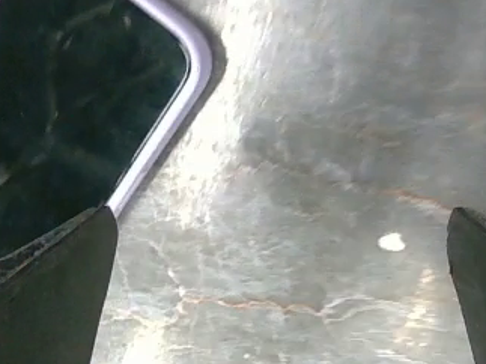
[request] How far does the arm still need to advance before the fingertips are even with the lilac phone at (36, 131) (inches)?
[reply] Something like 2.0 inches.
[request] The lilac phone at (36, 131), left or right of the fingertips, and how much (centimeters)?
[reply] Roughly 8.3 centimeters to the left.
